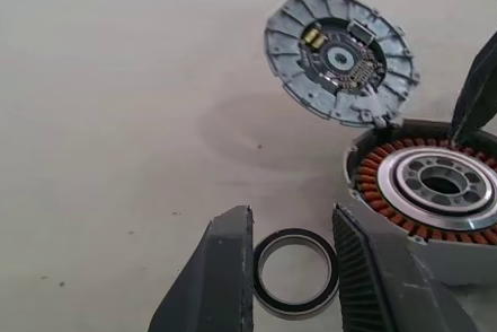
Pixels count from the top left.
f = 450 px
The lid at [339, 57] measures 7.1 centimetres across.
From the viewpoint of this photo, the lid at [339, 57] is 20.7 centimetres away.
